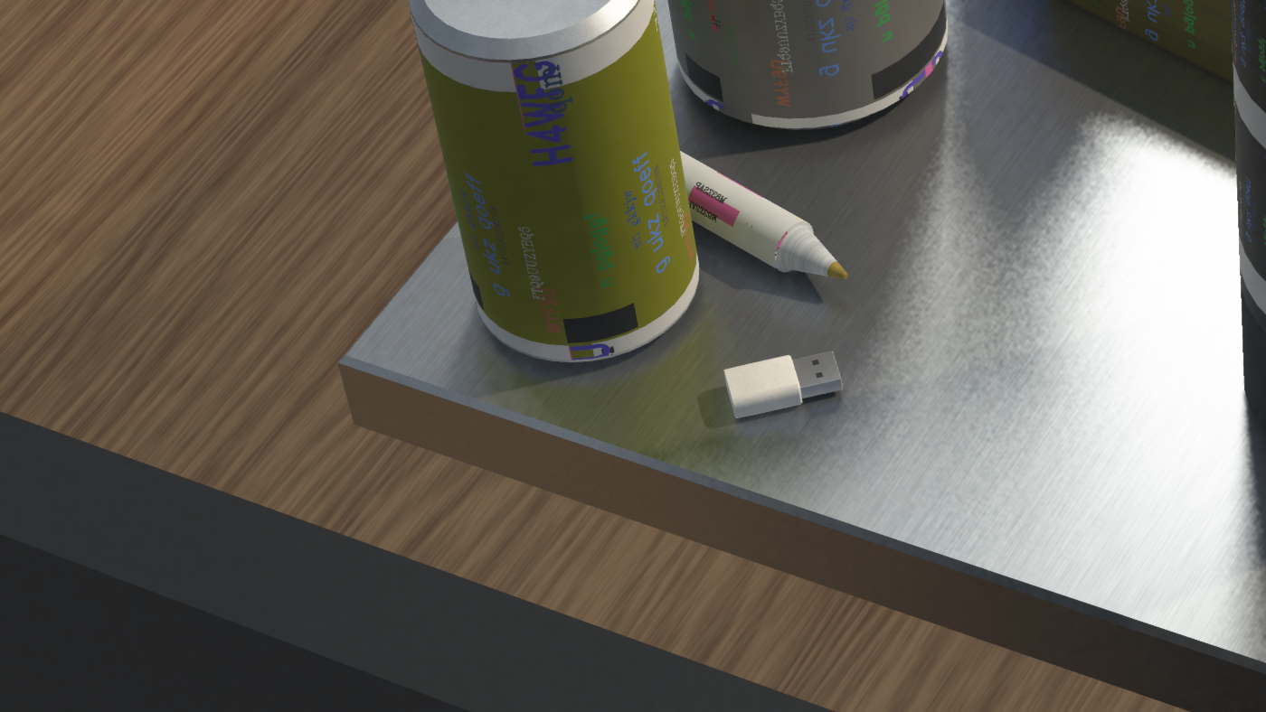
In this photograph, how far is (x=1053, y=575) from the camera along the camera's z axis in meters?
1.029

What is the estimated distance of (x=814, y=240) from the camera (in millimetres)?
1115

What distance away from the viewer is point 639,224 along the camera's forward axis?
107.8 cm

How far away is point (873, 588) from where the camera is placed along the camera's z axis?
1063 millimetres

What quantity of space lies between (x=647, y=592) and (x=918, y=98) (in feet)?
3.556

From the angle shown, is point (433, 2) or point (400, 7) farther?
point (400, 7)

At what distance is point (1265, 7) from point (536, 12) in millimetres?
201

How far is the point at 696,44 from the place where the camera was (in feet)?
3.803

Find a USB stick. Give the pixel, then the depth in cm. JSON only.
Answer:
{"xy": [780, 382], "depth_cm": 108.2}

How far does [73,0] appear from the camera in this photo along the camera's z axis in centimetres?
270.3

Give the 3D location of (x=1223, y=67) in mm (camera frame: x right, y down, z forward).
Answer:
(177, -87, 1156)

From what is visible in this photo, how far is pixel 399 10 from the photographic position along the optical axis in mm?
2646

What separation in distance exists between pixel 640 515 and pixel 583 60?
142 mm

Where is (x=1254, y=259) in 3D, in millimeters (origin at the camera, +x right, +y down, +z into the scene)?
(163, -25, 1014)

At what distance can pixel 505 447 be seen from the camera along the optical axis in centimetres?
111.1

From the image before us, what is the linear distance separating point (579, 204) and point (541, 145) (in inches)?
0.95

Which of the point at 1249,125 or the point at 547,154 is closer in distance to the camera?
the point at 1249,125

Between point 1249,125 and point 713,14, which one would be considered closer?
point 1249,125
